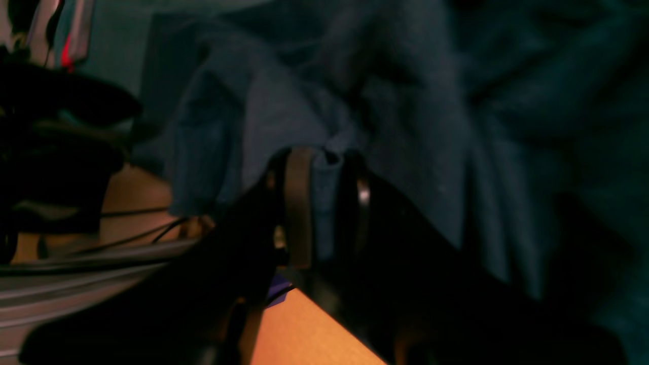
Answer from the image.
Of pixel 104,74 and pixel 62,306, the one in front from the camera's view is pixel 62,306.
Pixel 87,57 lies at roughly 415 millimetres from the camera.
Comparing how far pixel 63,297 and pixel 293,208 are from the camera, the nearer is pixel 293,208.
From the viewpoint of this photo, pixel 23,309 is 201 millimetres away.
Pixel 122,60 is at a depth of 349 millimetres.
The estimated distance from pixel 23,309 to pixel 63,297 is 23 millimetres.
